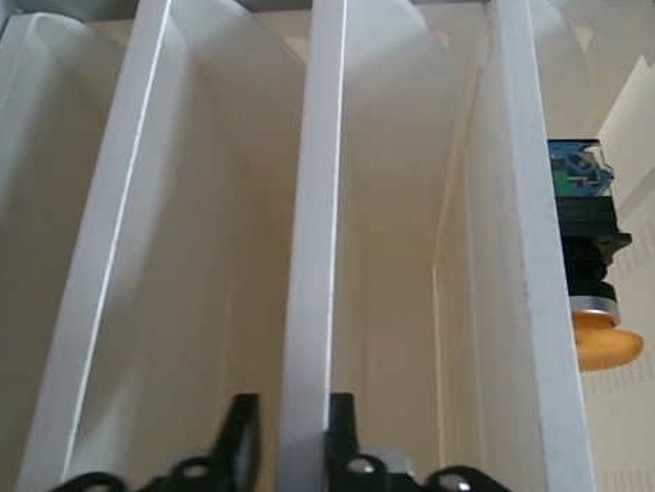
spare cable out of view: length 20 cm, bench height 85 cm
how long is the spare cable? 20 cm
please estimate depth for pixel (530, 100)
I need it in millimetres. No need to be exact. 184 millimetres
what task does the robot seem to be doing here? It looks like it's picking or sorting parts at a set of white compartments.
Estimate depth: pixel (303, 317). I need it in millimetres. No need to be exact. 146 millimetres
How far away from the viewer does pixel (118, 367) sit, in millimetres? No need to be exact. 169 millimetres
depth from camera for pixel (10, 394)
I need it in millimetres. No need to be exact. 205 millimetres
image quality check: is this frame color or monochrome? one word Color
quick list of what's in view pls white compartments with dividers, orange-capped button, black gripper fingers
